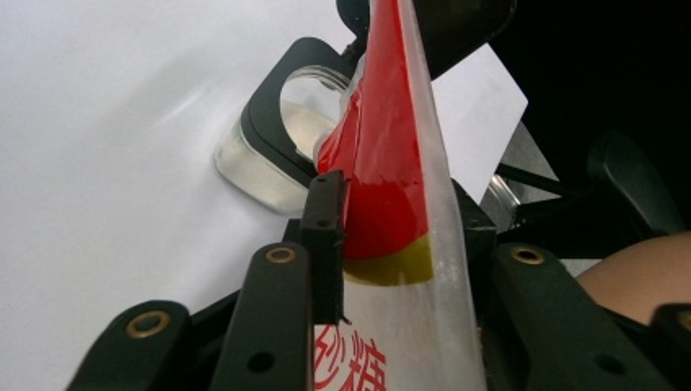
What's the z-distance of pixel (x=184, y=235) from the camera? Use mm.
about 216 millimetres
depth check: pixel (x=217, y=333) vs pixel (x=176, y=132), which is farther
pixel (x=176, y=132)
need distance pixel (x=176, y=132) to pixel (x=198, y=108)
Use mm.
about 22 millimetres
